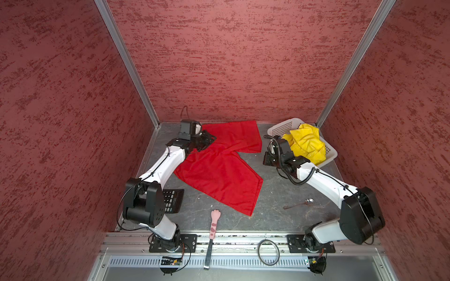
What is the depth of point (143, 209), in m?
0.451
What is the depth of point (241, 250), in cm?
74.1
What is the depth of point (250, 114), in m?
1.220
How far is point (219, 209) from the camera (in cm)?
85.2
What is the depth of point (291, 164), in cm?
62.6
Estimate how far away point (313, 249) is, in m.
0.679
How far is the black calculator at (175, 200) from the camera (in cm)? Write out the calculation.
True size ≈ 12.1 cm
Endpoints: (175, 188), (175, 212)
Size in the image = 212 − 188 = 24 px
Focal length ≈ 170 px
Depth = focal length × true size ÷ size in the image = 170 × 12.1 ÷ 24 = 85.7 cm
